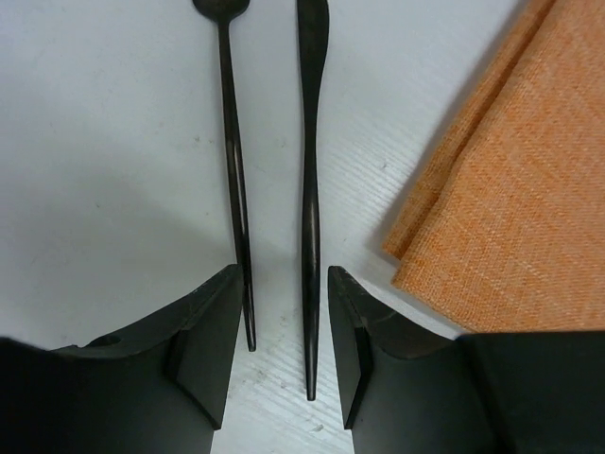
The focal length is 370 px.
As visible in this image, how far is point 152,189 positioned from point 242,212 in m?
0.043

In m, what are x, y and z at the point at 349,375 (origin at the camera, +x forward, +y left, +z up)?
(0.091, -0.011, -0.035)

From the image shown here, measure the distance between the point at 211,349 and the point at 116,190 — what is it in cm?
10.7

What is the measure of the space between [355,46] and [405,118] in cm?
4.1

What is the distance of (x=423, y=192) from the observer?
0.173m

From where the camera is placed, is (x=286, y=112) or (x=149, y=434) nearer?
(x=149, y=434)

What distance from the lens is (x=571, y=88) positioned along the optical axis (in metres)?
0.174

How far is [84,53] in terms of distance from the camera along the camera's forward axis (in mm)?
162

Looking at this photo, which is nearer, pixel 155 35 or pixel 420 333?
pixel 420 333

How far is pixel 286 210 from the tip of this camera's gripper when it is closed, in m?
0.040

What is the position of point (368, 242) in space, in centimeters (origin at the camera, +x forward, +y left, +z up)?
(18.6, -3.2, -0.5)

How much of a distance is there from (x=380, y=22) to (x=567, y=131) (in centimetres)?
10.5

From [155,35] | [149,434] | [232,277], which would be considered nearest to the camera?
[149,434]

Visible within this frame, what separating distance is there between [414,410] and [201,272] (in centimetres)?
14.2

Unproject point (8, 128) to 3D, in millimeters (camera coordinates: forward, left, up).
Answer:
(162, 131, 46)

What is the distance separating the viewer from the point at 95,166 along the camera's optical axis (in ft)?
0.549

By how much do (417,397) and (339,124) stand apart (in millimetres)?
147

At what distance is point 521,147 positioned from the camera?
17.3 centimetres

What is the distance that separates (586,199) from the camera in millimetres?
186

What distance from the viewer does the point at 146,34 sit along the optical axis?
0.538 feet

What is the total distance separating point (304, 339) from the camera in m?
0.185

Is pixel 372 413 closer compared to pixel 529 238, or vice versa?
pixel 372 413

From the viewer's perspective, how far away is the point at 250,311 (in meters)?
0.180

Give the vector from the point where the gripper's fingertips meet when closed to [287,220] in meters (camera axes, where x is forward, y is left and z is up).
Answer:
(0.030, 0.002, 0.022)

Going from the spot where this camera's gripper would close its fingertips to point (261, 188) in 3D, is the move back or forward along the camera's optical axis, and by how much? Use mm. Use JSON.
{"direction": "forward", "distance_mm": 27}

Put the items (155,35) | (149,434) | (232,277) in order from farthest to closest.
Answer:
(155,35) > (232,277) > (149,434)

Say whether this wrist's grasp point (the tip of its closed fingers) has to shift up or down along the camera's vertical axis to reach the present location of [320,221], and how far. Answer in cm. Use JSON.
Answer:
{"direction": "up", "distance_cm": 2.1}
